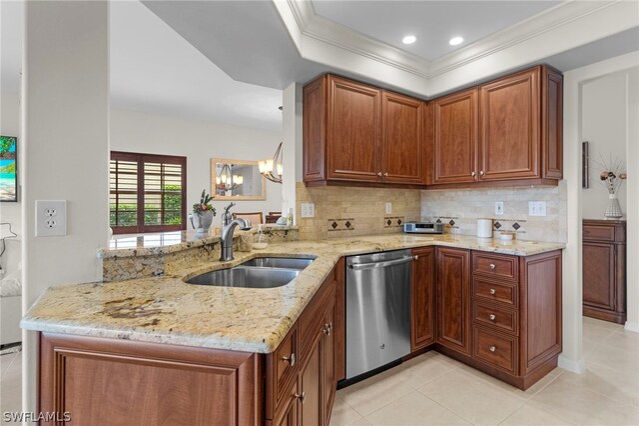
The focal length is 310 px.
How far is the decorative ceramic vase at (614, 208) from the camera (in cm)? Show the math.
Edges: (613, 193), (613, 220)
Physical span ≈ 27.9 cm
Span in pixels = 220 - 193 = 27 px
Depth = focal length × physical span / span in pixels = 310 × 27.9 / 27 = 320.3 cm
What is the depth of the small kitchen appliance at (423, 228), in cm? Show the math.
Edges: (402, 227), (443, 228)
Physical span ≈ 40.0 cm
Span in pixels = √((443 - 402)² + (228 - 227)²) = 41 px
Depth = focal length × physical span / span in pixels = 310 × 40.0 / 41 = 302.4 cm
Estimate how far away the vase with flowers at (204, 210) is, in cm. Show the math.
Edges: (211, 196), (196, 232)
Physical span ≈ 25.1 cm
Span in pixels = √((211 - 196)² + (232 - 196)²) = 39 px
Depth = focal length × physical span / span in pixels = 310 × 25.1 / 39 = 199.5 cm
